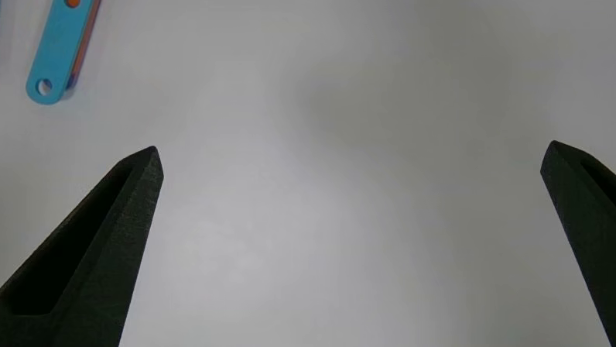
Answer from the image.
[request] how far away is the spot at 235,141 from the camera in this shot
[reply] 28.9 centimetres
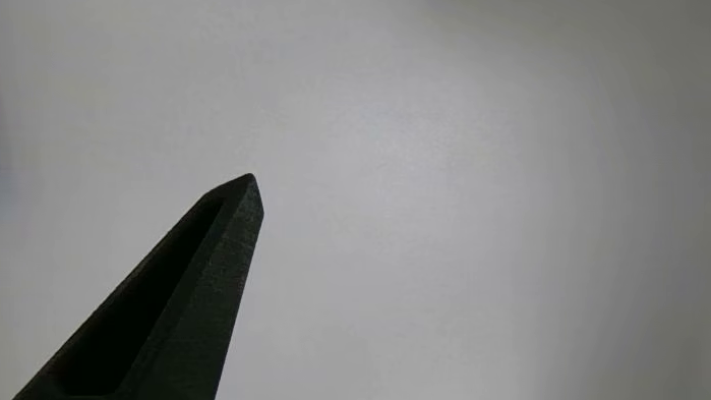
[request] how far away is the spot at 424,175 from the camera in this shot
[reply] 26.9 centimetres
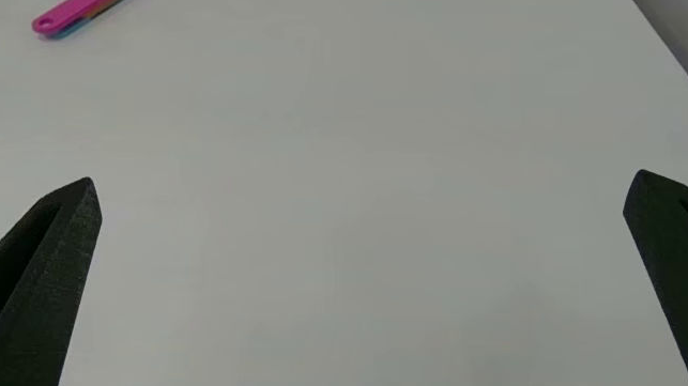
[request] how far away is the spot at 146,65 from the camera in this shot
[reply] 43.7 centimetres
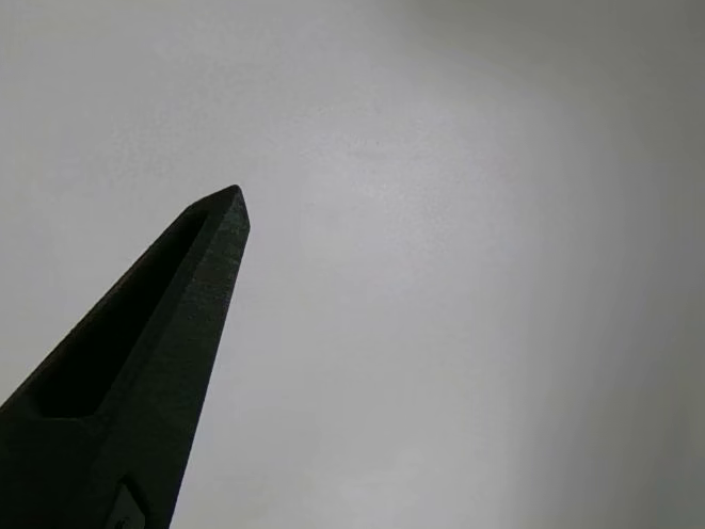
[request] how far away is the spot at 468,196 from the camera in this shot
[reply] 25.8 centimetres
